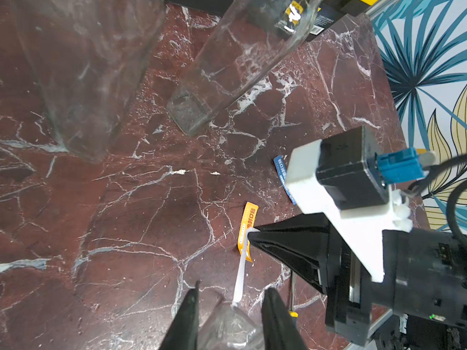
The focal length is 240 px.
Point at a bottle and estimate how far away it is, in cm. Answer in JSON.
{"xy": [266, 23], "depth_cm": 16.6}
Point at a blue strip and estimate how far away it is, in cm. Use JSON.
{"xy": [280, 166], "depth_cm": 40.0}
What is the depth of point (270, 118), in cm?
41.5
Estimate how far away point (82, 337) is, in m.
0.22
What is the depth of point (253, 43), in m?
0.18
